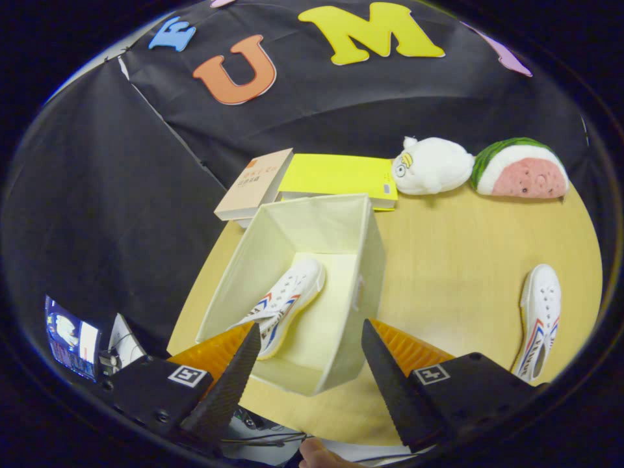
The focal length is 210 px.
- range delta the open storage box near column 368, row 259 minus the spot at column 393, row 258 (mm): -125
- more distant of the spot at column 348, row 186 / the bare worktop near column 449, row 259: spot at column 348, row 186
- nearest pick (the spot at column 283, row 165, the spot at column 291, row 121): spot at column 283, row 165
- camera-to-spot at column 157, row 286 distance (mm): 753
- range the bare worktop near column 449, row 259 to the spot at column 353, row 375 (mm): 276
